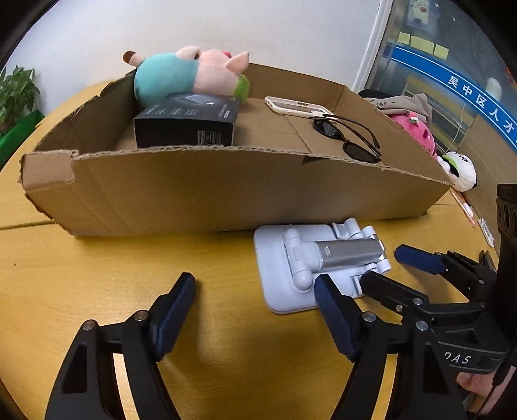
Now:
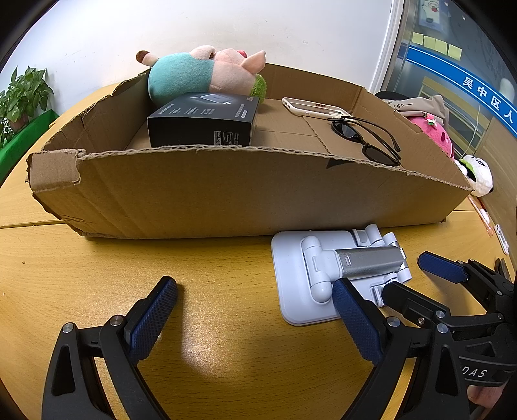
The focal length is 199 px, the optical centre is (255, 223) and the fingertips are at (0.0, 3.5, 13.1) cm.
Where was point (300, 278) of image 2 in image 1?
[282, 269]
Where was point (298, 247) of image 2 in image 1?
[279, 240]
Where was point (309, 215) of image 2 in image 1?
[289, 210]
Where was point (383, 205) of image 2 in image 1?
[361, 200]
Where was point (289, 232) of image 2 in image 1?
[270, 226]
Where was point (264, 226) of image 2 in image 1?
[246, 221]
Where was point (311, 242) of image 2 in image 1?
[292, 234]
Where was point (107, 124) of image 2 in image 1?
[94, 125]
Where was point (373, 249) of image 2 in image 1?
[352, 241]
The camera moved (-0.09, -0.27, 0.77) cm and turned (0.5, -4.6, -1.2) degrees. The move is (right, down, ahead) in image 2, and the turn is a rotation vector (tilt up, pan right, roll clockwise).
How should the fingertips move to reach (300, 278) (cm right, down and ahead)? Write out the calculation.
In image 1: (282, 269)
Lens distortion: small
With the camera's turn undone = (282, 269) rotated by (-0.5, 4.6, 1.2) degrees = (298, 272)
Parallax in y = 272 − 278 = -6 px, too small to triangulate
Depth ≈ 11.2 cm
Right of the camera ≈ 2.6 cm
Down from the camera ≈ 3.3 cm
From the fingertips = (right, down, depth) − fingertips = (2.6, 3.3, 11.2) − (0.0, 3.5, 13.1) = (2.6, -0.2, -1.9) cm
Would the fingertips close on that exact spot? maybe
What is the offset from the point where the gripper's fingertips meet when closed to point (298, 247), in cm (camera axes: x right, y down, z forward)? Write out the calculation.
In image 1: (279, 240)
Lens distortion: small
With the camera's turn undone = (279, 240) rotated by (-0.5, 4.6, 1.2) degrees = (295, 243)
Parallax in y = 243 − 247 = -4 px, too small to triangulate
Depth ≈ 12.5 cm
Right of the camera = (x − centre x) × depth ÷ focal length = (298 − 255) × 12.5 ÷ 199 = 2.7 cm
Down from the camera = (y − centre y) × depth ÷ focal length = (247 − 223) × 12.5 ÷ 199 = 1.5 cm
From the fingertips = (right, down, depth) − fingertips = (2.7, 1.5, 12.5) − (0.0, 3.5, 13.1) = (2.7, -2.0, -0.6) cm
Would the fingertips close on that exact spot? no
